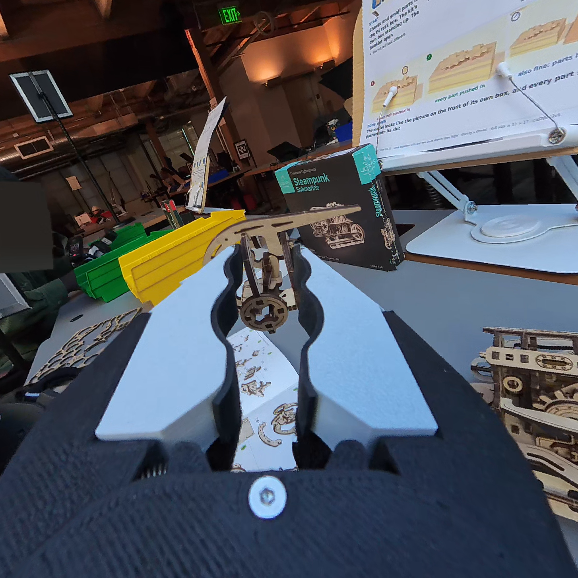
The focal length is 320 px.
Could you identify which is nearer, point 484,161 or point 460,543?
point 460,543

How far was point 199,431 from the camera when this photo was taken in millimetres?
69

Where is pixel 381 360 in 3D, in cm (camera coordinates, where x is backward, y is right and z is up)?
(-8.1, 2.2, -1.7)

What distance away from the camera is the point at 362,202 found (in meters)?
0.420

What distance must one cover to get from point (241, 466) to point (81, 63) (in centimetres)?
571.3

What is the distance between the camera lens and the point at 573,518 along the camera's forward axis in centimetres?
16.8

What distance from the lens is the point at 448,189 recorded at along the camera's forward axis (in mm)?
466

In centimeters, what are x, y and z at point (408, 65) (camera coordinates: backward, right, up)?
(-37.8, 14.2, 26.8)

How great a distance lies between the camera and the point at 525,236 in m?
0.400

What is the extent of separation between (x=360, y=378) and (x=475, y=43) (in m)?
0.391

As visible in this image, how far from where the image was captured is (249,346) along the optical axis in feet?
1.374

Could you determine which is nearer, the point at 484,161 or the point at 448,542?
the point at 448,542

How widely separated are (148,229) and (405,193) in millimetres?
2033

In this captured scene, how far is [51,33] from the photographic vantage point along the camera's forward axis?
3.804m

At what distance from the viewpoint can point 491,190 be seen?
2333 millimetres

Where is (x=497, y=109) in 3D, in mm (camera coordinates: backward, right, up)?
(-307, 197, 172)

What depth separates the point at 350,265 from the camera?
52.0cm

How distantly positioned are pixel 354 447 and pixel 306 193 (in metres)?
0.474

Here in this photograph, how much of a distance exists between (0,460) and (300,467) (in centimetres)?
22.3

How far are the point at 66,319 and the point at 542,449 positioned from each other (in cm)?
101.3

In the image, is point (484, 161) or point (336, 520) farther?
point (484, 161)
